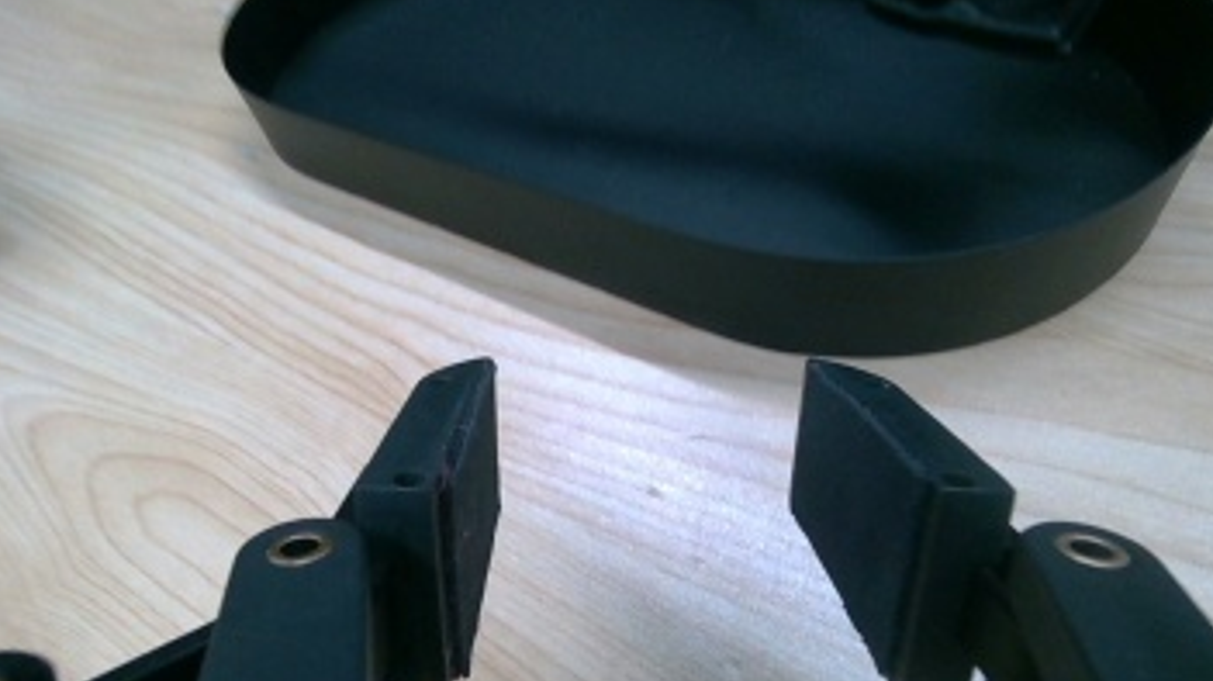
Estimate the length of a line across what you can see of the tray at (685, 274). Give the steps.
Physical size ≈ 23.0 cm
Edges: (295, 167), (1183, 167)
Size in pixels = 1183 - 295 = 888 px
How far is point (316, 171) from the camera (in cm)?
23.6
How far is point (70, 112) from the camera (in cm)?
30.6
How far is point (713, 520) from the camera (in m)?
0.15
